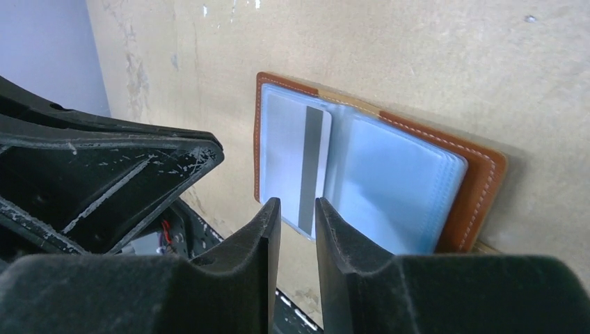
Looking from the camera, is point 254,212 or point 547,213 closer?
point 547,213

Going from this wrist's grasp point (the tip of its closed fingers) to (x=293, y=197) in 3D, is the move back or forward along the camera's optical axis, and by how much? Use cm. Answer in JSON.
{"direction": "forward", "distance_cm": 5.7}

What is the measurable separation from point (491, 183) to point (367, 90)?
0.236 feet

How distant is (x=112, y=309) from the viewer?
0.101 feet

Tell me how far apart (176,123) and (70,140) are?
233 mm

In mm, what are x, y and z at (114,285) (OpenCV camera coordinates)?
(-20, 12, 32)

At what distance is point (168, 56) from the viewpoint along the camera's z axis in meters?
0.315

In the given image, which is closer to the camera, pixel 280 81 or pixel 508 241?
pixel 508 241

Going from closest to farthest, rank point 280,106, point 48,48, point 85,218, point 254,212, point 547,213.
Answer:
point 547,213, point 85,218, point 280,106, point 254,212, point 48,48

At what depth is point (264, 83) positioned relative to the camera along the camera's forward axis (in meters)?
0.199

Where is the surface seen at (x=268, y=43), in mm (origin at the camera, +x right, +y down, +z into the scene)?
(-21, -84, 198)

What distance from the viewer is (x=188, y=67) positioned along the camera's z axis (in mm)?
288

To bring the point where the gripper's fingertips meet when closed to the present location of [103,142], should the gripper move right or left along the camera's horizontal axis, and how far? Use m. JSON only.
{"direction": "left", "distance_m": 0.086}

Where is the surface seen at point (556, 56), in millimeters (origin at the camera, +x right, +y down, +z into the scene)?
(83, -38, 97)

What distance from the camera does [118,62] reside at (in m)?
0.453

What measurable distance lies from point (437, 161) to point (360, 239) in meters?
0.051

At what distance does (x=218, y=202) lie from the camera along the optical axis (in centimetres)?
32.3

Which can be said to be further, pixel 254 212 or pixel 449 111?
pixel 254 212

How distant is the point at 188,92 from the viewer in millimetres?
303

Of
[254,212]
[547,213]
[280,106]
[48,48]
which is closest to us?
[547,213]

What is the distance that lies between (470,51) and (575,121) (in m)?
0.042

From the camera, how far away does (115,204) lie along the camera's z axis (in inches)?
5.80

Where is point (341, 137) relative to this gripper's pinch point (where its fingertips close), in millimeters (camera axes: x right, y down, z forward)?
(23, -33, 9)

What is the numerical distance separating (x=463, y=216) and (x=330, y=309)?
0.228 feet

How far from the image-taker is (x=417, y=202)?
5.11 inches

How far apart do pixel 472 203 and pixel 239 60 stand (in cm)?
18.3

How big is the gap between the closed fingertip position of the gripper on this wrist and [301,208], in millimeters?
55
